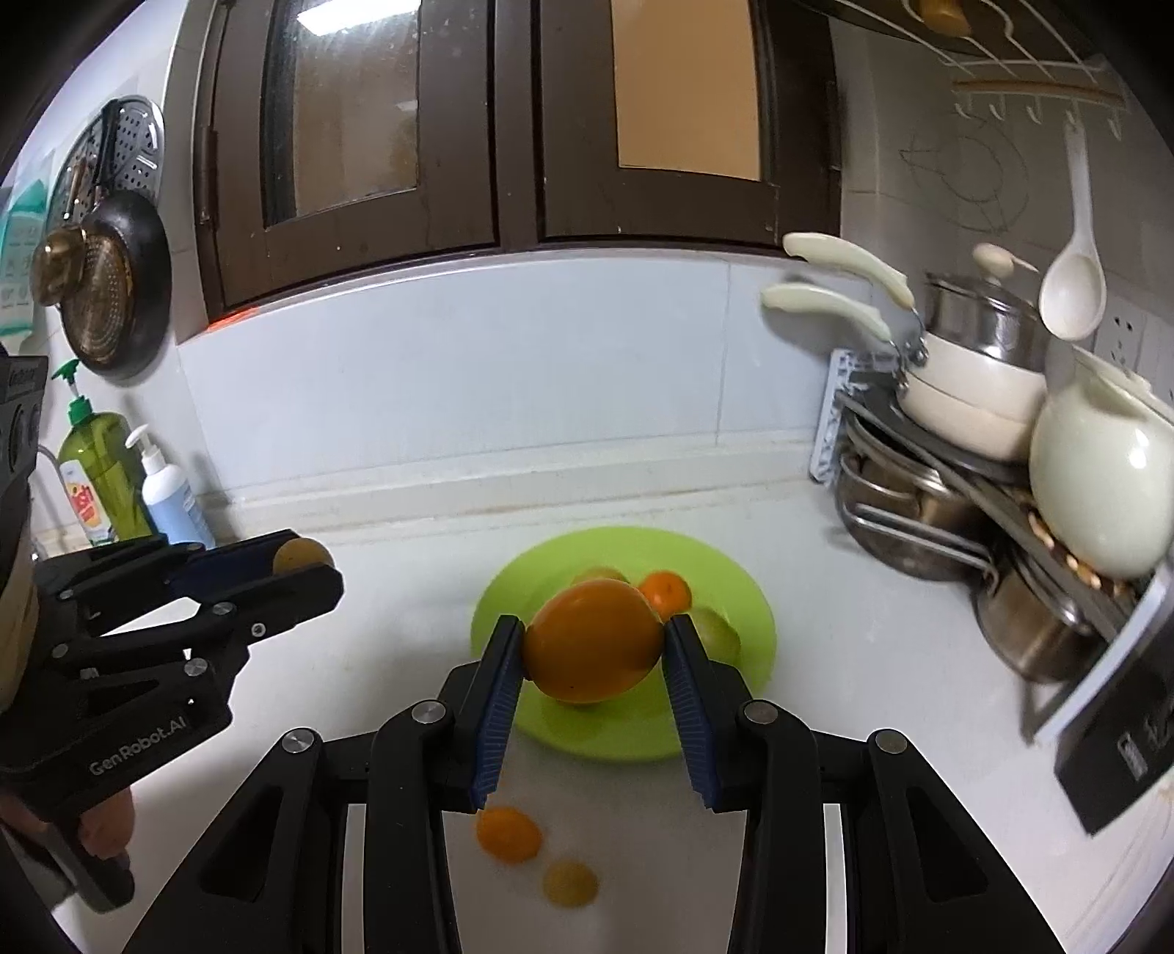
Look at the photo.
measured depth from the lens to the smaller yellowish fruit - 7 inches
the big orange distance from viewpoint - 4 inches
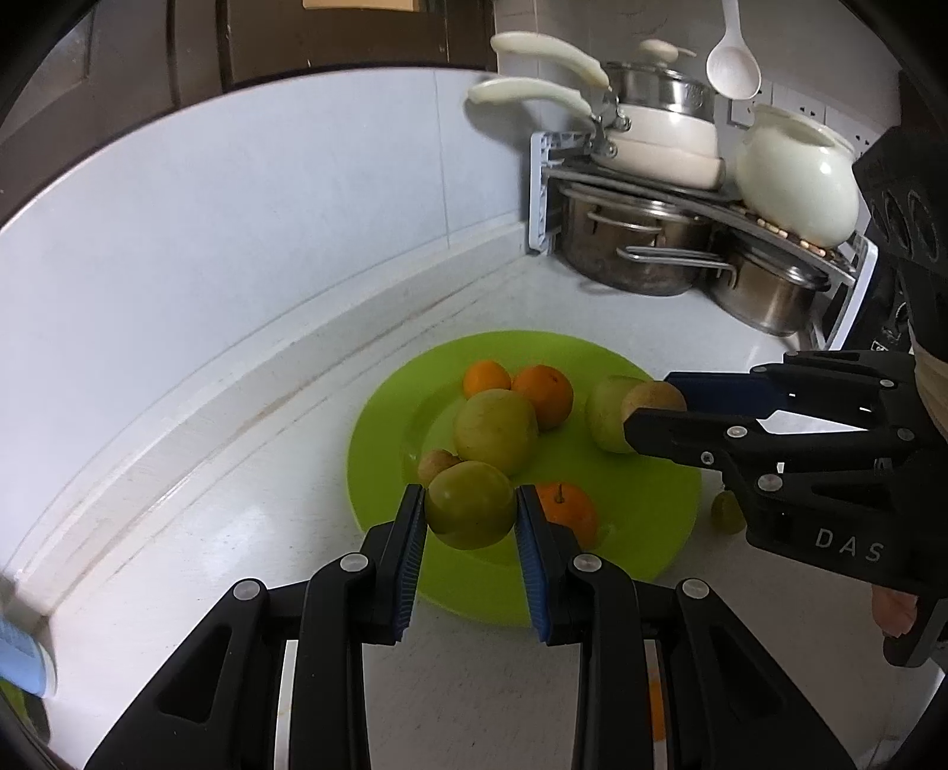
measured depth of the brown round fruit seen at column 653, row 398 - 6 inches
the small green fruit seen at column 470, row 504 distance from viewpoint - 4 inches
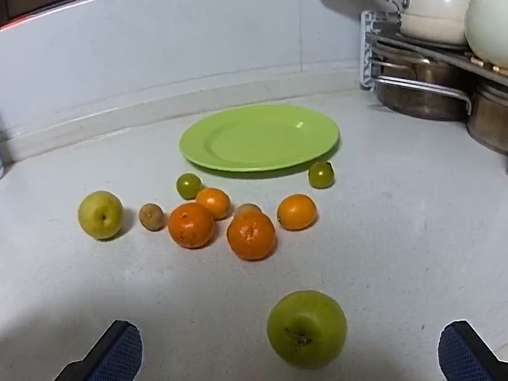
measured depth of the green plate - 20 inches
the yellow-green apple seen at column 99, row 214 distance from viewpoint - 13 inches
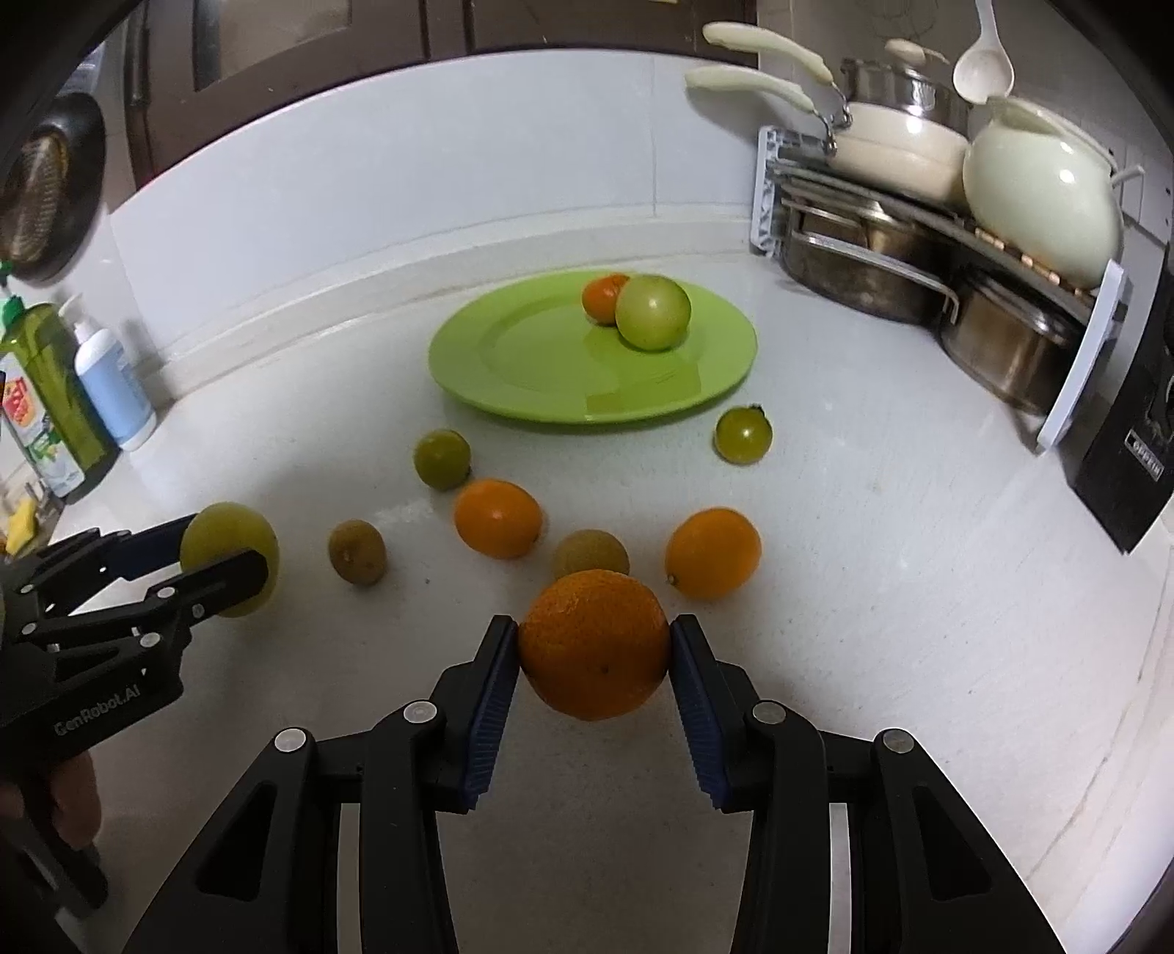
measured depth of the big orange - 4 inches
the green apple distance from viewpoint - 10 inches
